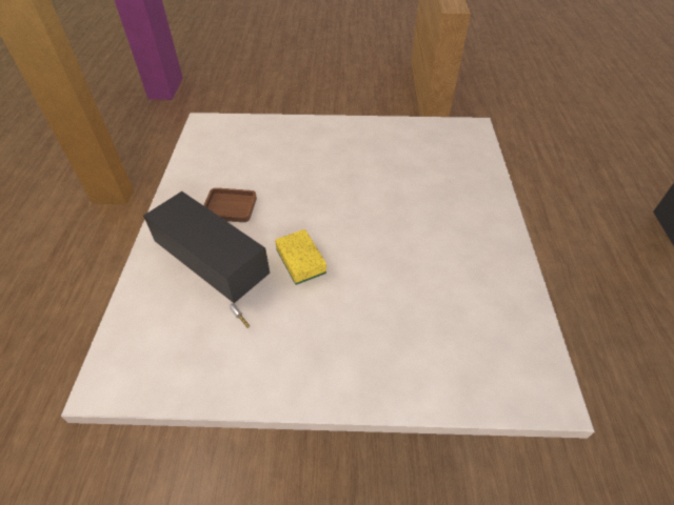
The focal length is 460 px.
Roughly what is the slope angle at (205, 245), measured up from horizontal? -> 0°
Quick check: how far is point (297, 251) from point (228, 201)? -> 23.1 centimetres
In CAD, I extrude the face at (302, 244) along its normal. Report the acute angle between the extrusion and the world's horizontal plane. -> 90°
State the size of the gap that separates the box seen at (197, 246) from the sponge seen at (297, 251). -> 3.1 centimetres
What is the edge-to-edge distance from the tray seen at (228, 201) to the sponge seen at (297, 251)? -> 10.0 centimetres
